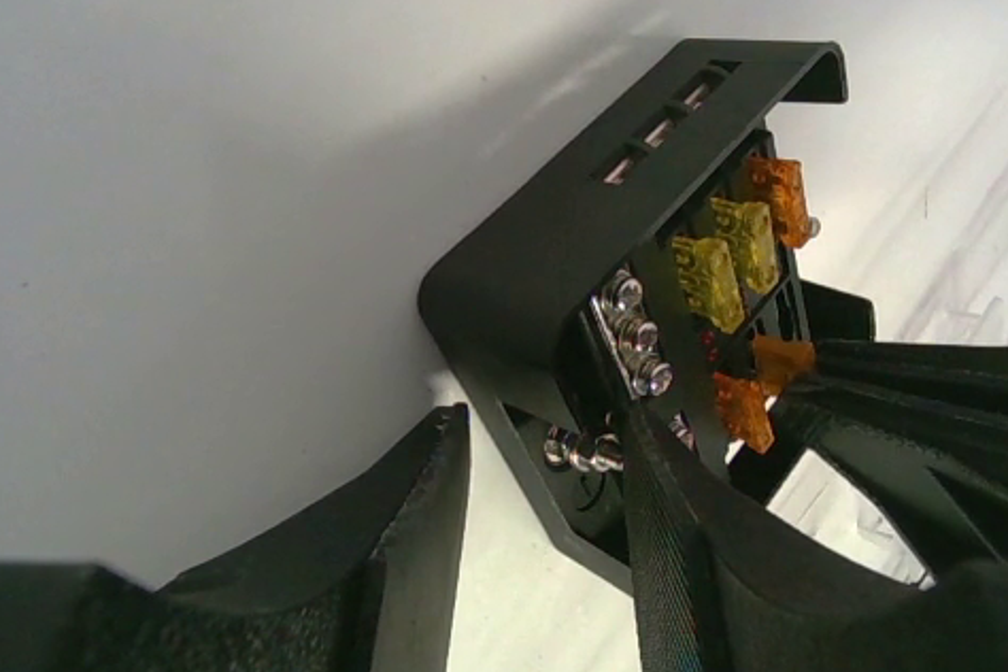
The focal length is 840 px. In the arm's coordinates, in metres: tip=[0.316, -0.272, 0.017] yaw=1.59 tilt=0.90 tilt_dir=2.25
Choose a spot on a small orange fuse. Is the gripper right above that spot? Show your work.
Small orange fuse: pixel (741, 400)
Where the gripper would land: (509, 413)
Error right in the image ≈ 0.047 m
Error up in the image ≈ -0.008 m
Image right, in the arm's axes = (cos(yaw), sin(yaw)) = (cos(1.59), sin(1.59)) = (-0.019, 1.000)
Image up, in the arm's axes = (-sin(yaw), cos(yaw)) = (-1.000, -0.019)
Move = error right × image right + error up × image up = 0.047 × (-0.019, 1.000) + (-0.008) × (-1.000, -0.019) = (0.007, 0.047) m
New position = tip + move = (0.316, -0.272) + (0.007, 0.047) = (0.323, -0.225) m
Length of the move = √(0.007² + 0.047²) = 0.048 m
Lined up (within 0.02 m)? 0.048 ≥ 0.02, so no
